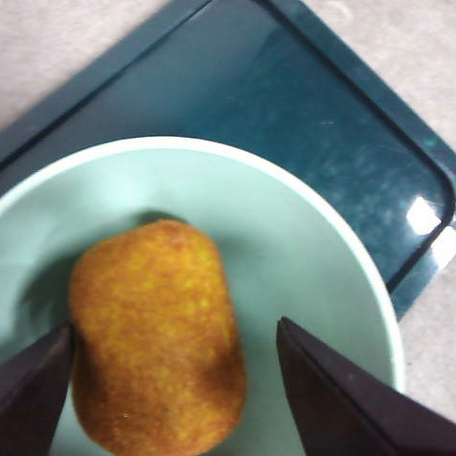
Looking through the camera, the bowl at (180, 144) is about 12 centimeters away.
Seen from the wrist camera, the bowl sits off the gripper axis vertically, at 5 centimeters up.
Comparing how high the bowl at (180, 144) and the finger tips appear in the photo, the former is higher.
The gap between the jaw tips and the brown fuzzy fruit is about 1 centimeter.
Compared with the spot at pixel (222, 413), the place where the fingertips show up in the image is higher.
